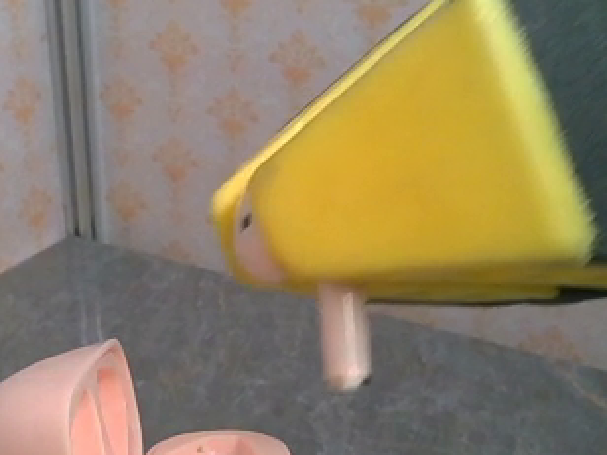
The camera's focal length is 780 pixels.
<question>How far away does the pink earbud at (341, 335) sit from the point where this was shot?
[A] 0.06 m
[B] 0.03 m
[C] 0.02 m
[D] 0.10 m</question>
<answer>[D] 0.10 m</answer>
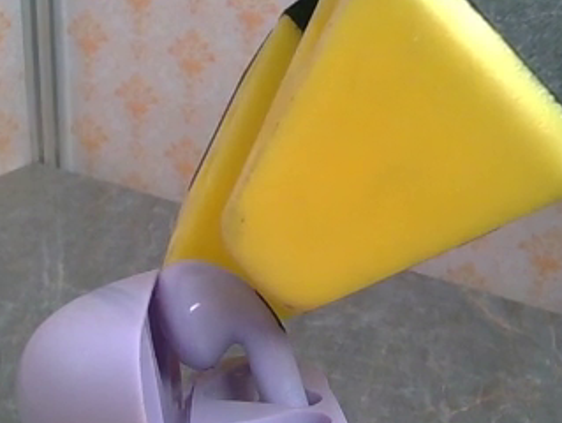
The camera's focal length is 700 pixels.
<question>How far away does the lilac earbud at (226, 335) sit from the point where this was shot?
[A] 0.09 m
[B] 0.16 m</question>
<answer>[A] 0.09 m</answer>
